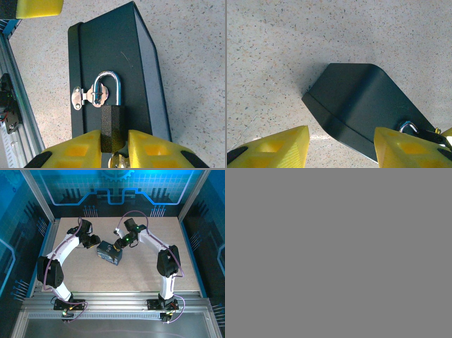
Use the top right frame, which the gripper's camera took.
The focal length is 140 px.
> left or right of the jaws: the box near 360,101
right
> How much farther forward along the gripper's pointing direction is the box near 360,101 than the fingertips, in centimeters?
Approx. 3.7 centimeters.
